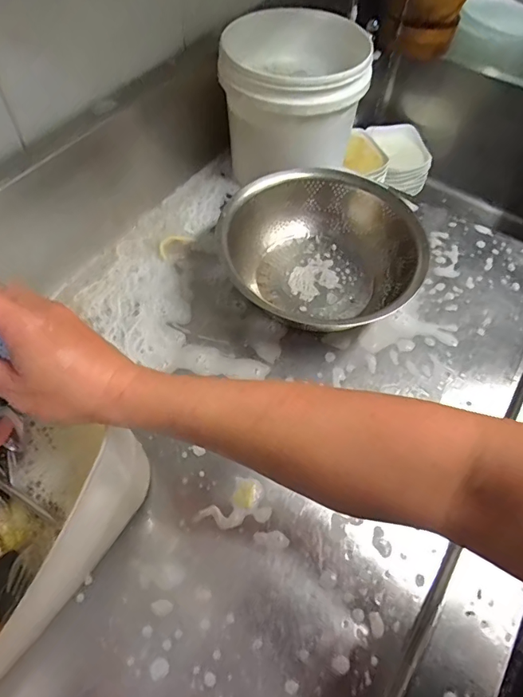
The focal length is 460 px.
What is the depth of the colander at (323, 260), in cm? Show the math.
Edge pixels: (219, 249), (430, 249)
Physical span ≈ 29.2 cm
Span in the image = 430 - 219 = 211 px
Distance from the camera = focal length × physical span / span in the image = 460 × 29.2 / 211 = 63.7 cm
